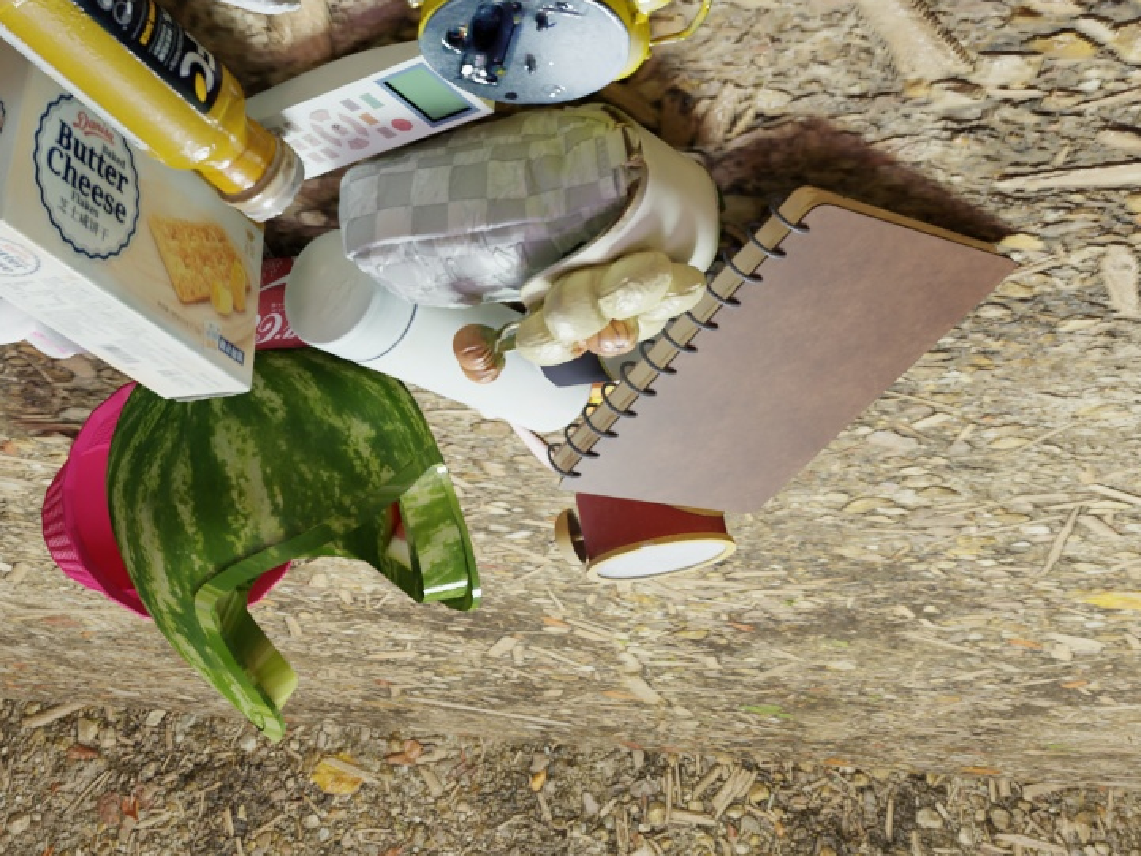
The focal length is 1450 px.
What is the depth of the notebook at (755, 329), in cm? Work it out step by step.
Opposite edges: (561, 485), (1013, 265)
Actual size parallel to the image plane ≈ 27.2 cm
Apparent size = √((1013 − 561)² + (485 − 265)²) = 503 px
Distance = focal length × actual size / apparent size = 1450 × 27.2 / 503 = 78.4 cm
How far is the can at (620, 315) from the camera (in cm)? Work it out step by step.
Opposite edges: (512, 338), (705, 280)
Actual size parallel to the image plane ≈ 11.6 cm
Apparent size = √((705 − 512)² + (338 − 280)²) = 202 px
Distance = focal length × actual size / apparent size = 1450 × 11.6 / 202 = 83.3 cm
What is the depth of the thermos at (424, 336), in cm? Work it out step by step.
Opposite edges: (290, 273), (585, 407)
Actual size parallel to the image plane ≈ 19.0 cm
Apparent size = √((585 − 290)² + (407 − 273)²) = 324 px
Distance = focal length × actual size / apparent size = 1450 × 19.0 / 324 = 85.0 cm
